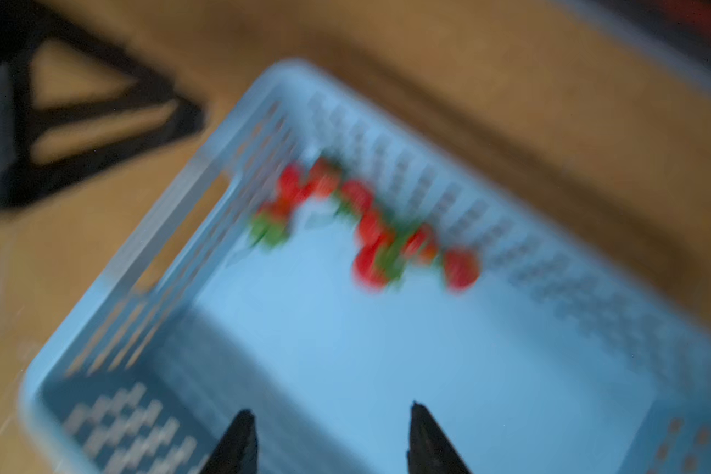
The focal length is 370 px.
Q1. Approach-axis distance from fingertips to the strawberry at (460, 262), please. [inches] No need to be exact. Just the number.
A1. 6

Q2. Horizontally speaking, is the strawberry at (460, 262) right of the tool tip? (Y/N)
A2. Y

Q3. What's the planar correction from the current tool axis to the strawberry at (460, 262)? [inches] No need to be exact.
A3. right: 4 and down: 2

